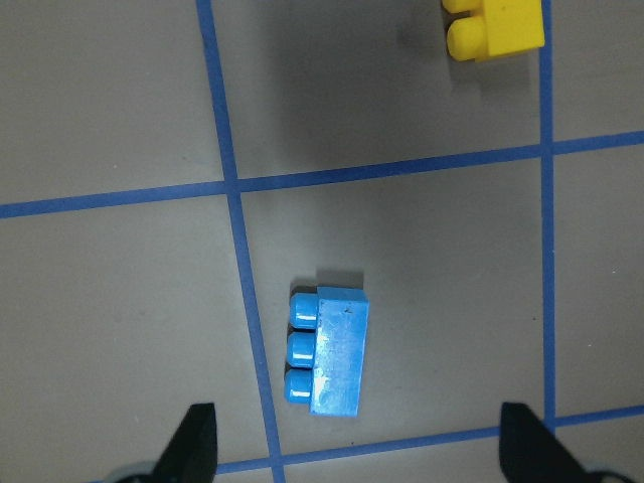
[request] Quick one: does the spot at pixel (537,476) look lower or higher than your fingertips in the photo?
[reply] In the photo, the spot at pixel (537,476) appears lower than the fingertips.
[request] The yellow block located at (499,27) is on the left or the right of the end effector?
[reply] The answer is right.
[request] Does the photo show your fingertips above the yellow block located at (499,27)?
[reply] No.
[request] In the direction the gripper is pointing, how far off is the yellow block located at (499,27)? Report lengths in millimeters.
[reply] The yellow block located at (499,27): 160 mm.
